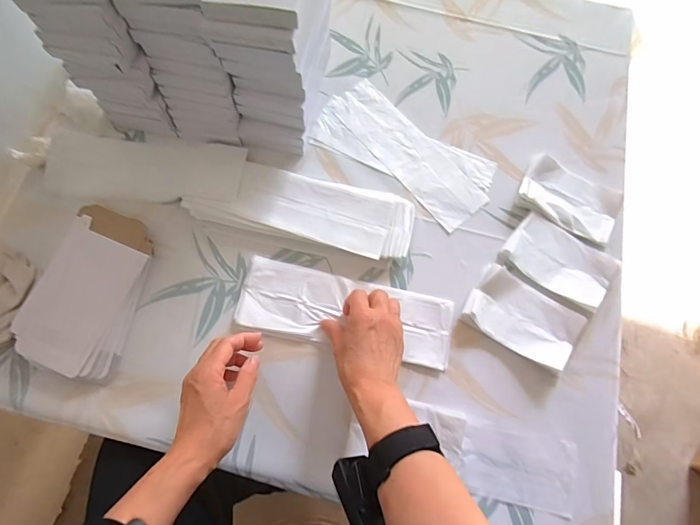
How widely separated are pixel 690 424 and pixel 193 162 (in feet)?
3.581

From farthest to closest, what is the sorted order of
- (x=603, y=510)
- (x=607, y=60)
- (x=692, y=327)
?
(x=692, y=327) > (x=607, y=60) > (x=603, y=510)

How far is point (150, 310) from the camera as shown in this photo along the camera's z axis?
0.476 metres

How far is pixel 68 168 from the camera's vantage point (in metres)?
0.506

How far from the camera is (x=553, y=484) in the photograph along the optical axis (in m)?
0.434

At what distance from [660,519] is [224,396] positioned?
0.935 metres

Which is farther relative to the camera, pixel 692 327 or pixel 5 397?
pixel 692 327

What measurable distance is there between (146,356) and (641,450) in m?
0.977

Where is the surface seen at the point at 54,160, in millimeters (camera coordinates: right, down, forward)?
(-374, -129, 506)

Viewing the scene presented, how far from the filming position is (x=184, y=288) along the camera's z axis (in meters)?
0.483

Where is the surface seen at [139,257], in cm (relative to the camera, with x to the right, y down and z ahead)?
(-24.8, -0.6, 47.2)

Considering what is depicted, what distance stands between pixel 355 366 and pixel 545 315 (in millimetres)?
242

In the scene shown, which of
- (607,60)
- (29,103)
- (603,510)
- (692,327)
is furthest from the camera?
(692,327)

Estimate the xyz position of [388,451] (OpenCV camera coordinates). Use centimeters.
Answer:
(3.1, 15.3, 32.5)

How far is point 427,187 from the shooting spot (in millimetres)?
529

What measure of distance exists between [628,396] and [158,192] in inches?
39.62

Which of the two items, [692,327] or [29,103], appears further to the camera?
[692,327]

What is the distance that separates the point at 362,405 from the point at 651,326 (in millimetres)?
884

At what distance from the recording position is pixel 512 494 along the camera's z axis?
432 mm

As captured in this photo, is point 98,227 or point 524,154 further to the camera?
point 524,154

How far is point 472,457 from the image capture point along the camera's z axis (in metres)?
0.437

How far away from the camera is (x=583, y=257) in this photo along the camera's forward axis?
0.496m

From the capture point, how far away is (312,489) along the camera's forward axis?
43.0cm
